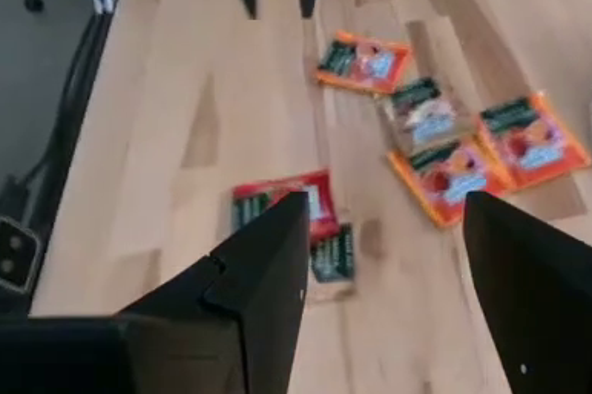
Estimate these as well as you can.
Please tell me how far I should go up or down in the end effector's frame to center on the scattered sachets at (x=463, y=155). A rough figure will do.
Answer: down 0.10 meters
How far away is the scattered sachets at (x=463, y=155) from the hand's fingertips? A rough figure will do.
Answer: 0.28 meters
